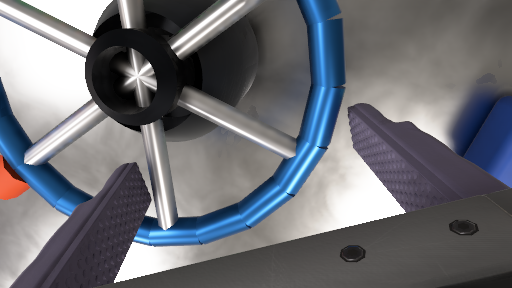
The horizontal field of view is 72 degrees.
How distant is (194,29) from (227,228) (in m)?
0.10

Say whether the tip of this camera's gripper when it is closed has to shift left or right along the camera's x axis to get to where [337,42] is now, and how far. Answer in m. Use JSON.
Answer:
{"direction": "right", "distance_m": 0.040}

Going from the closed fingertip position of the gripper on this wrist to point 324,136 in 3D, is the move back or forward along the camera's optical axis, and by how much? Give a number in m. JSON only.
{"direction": "back", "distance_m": 0.019}

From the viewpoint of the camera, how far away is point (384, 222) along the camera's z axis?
72mm

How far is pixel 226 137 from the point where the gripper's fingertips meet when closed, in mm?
104

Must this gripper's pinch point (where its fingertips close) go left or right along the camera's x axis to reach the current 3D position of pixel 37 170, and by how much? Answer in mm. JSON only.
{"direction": "left", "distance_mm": 115}

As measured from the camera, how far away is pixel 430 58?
0.25m

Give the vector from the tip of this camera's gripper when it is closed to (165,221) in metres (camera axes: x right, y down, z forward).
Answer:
(-0.044, 0.037, 0.009)

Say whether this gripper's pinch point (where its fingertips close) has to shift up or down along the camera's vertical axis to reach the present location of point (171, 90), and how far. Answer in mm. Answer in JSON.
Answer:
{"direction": "up", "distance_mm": 30}

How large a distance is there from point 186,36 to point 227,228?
0.10m

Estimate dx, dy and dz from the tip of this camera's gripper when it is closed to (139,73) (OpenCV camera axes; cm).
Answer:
(-5.0, -3.9, -1.7)

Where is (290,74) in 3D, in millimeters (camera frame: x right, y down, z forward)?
(26, -52, 264)

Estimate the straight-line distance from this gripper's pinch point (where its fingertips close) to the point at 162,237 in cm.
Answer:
6.6

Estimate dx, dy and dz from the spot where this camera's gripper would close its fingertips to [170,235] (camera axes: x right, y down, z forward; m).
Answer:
(-0.042, 0.044, 0.009)

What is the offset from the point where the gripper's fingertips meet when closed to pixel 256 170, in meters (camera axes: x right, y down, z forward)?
(0.006, 0.016, 0.108)

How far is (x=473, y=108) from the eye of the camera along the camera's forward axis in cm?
25.6

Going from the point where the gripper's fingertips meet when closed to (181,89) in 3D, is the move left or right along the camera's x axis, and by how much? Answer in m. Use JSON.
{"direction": "left", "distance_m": 0.030}

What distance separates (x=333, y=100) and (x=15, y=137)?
0.17 m

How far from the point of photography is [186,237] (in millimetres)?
194

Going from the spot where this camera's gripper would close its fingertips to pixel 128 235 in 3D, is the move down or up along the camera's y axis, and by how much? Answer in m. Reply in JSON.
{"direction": "down", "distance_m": 0.034}
